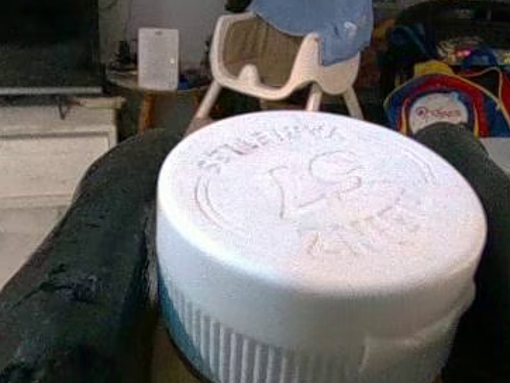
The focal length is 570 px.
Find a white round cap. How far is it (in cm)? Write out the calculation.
Pixel: (321, 240)
Edge pixels: (156, 233), (471, 297)
Size in pixels = √((471 - 156)² + (297 - 233)²) = 321 px
Physical size ≈ 3.4 cm
Distance from the camera = focal length · physical size / size in pixels = 570 · 3.4 / 321 = 6.0 cm
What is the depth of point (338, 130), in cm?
7.6
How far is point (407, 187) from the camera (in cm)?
6.6
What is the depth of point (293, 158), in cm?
7.0
